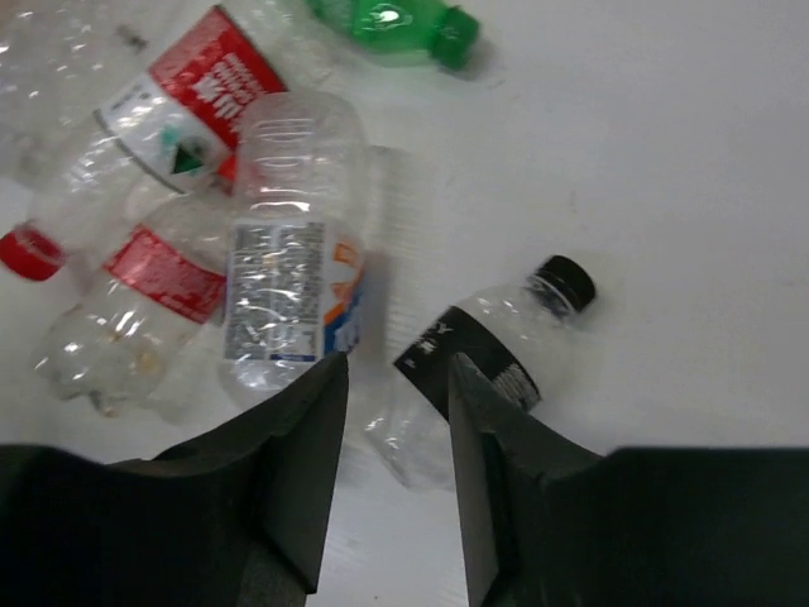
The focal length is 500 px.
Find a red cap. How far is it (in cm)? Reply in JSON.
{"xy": [32, 256], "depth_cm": 28.0}
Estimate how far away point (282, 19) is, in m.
0.275
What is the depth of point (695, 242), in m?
0.269
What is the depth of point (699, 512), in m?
0.031
